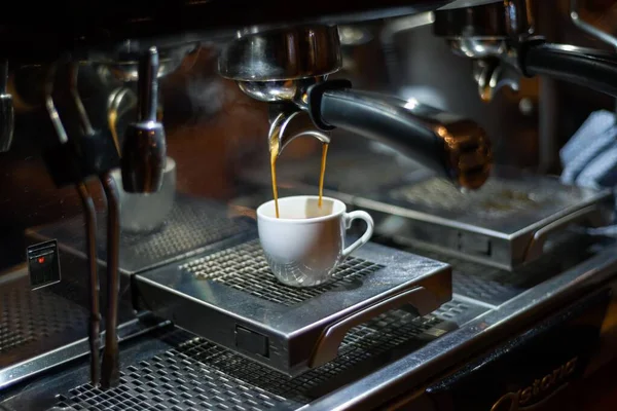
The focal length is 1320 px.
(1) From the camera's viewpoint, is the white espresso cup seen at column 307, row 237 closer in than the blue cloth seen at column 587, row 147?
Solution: yes
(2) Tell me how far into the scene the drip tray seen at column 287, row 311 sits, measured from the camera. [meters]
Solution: The depth is 0.88 meters.
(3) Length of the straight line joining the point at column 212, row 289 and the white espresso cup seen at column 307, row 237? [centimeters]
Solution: Approximately 8 centimeters.
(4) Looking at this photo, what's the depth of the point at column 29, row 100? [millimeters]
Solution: I'd say 878 millimeters.
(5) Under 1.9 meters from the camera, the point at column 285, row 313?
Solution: yes
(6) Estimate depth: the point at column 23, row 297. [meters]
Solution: 0.91 meters from the camera.
